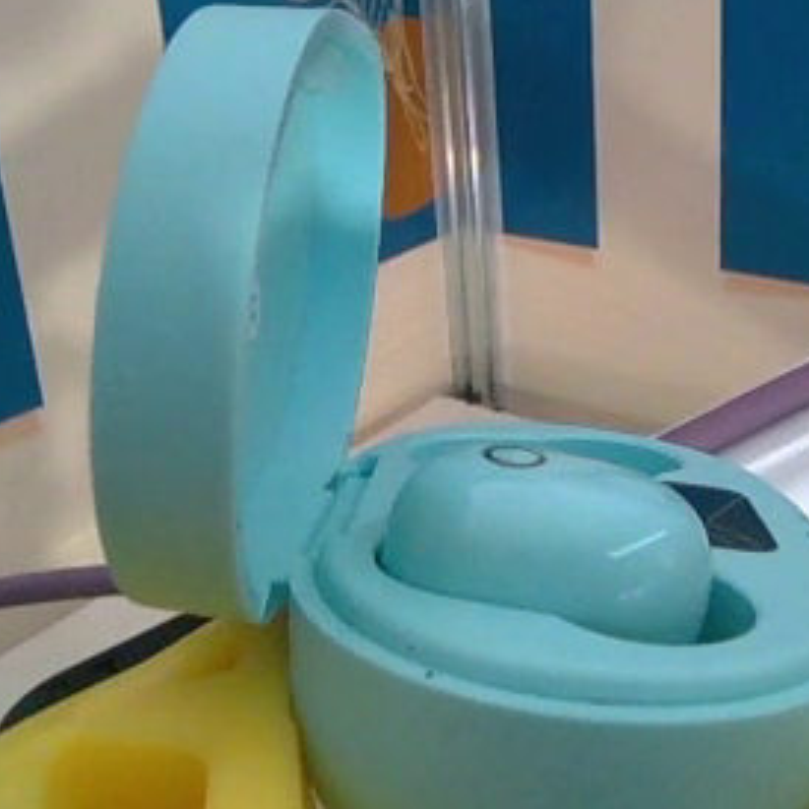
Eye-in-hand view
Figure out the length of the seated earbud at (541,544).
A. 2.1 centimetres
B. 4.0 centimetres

A.

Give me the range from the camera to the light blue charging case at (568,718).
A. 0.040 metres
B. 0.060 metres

B.

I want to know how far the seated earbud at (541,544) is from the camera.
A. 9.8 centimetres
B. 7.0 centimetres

B.

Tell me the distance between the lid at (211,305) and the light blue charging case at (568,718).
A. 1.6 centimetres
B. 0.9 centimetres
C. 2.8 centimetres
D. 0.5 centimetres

C.

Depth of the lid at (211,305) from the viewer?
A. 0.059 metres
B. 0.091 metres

A.

